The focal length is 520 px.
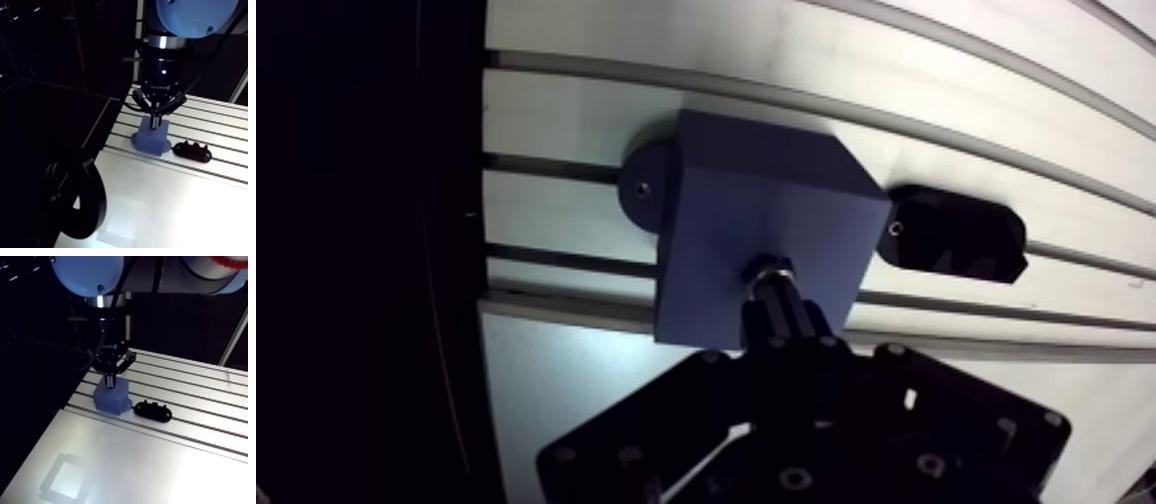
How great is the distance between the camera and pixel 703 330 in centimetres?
19.7

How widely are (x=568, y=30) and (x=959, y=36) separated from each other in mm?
185

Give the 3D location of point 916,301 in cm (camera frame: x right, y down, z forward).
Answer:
(13.8, 2.6, 28.9)

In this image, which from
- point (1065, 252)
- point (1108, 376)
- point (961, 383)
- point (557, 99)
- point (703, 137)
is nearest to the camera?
point (961, 383)

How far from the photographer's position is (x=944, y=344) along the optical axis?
0.299m

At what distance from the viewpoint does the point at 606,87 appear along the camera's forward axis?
215mm

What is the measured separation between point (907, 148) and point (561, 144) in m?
0.166

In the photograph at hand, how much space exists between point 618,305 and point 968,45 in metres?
0.230

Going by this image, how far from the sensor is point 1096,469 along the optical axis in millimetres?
415

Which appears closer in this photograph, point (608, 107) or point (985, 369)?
point (608, 107)

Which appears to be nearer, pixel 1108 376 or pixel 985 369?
pixel 985 369

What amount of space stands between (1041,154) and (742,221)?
0.195m

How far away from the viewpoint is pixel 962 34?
0.682 ft

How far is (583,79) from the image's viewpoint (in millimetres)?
213

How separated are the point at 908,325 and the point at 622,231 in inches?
7.14

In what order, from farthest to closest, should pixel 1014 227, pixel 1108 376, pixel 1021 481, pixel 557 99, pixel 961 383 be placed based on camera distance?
pixel 1108 376 > pixel 1014 227 > pixel 557 99 > pixel 961 383 > pixel 1021 481

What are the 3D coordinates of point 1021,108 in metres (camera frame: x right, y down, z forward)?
(0.176, -0.078, 0.220)

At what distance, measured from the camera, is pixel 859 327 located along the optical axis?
29.2cm

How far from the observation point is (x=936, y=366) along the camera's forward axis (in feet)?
0.400

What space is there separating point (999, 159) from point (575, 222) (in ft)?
0.754

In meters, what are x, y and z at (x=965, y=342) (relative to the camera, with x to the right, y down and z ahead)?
(0.185, 0.057, 0.303)

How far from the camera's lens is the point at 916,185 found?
9.57 inches
